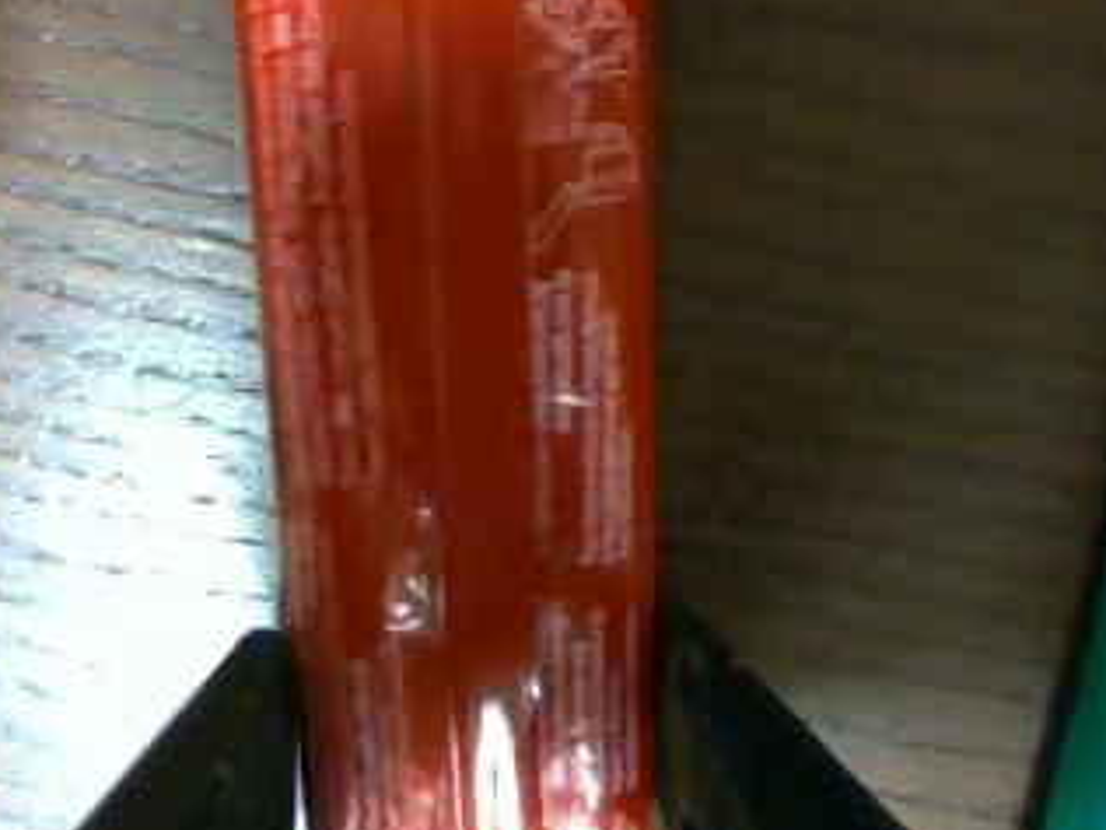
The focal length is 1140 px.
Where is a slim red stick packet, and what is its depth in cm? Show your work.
Position in the image: (460, 204)
Endpoints: (265, 308), (654, 307)
Size in the image = √((654 - 265)² + (308 - 307)²) = 389 px
Actual size ≈ 2.7 cm
Depth = focal length × actual size / size in the image = 1140 × 2.7 / 389 = 7.9 cm
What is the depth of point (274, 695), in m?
0.086
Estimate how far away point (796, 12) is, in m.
0.083
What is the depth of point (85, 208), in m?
0.092
